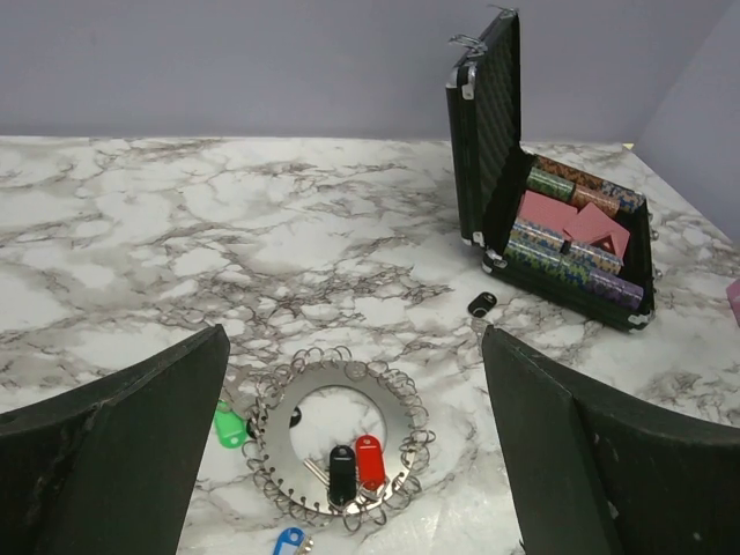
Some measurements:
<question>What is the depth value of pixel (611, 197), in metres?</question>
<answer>Maybe 0.684 metres.</answer>
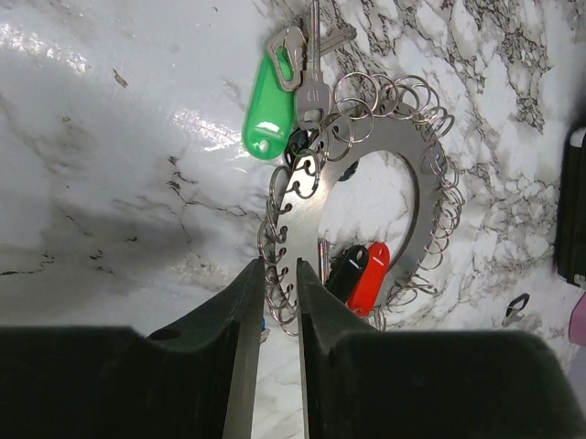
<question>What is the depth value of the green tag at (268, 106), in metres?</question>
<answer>Maybe 0.156 metres.</answer>
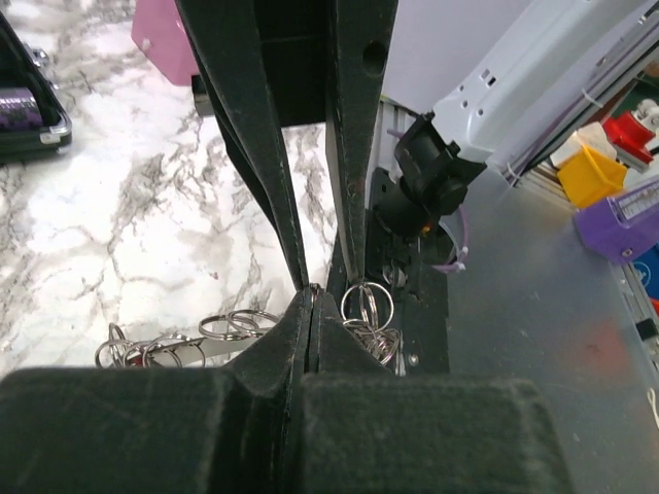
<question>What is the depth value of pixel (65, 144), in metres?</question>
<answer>Maybe 0.351 metres.</answer>
